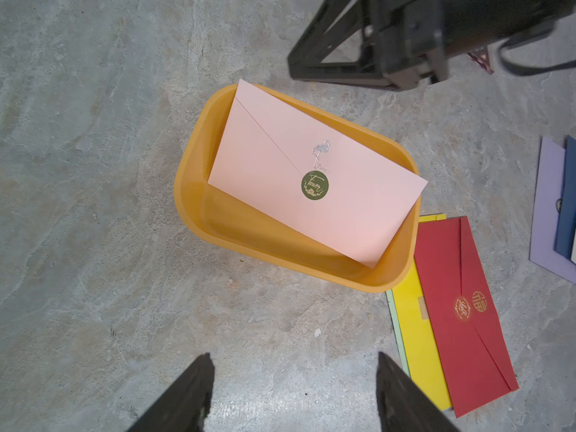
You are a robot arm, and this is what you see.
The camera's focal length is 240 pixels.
**Considering the yellow envelope at (411, 309) and the red envelope at (474, 356), which is closer to the gripper's fingertip position?**
The yellow envelope

**Compared with the red envelope at (474, 356), which side is the pink envelope at (289, 165) on in the image, left or right?**
Left

